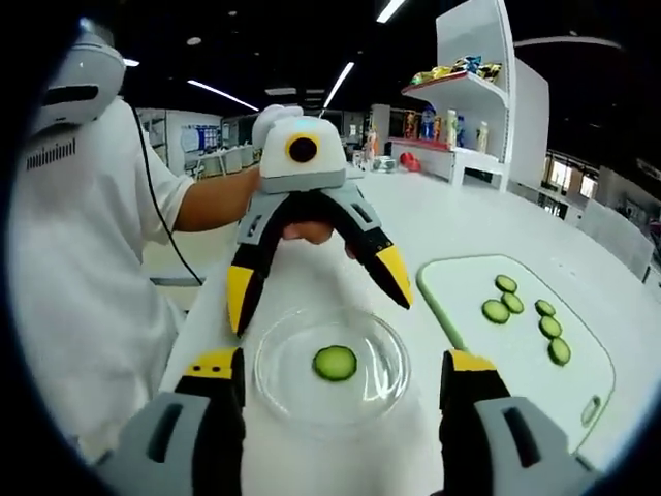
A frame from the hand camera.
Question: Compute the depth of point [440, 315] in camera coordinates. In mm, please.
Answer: 186 mm

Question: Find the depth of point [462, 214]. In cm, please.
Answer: 47 cm

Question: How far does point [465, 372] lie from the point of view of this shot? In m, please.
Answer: 0.07 m

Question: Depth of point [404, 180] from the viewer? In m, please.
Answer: 0.78 m

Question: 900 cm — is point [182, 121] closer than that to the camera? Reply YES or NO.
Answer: YES

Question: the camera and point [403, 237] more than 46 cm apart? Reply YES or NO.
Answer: NO

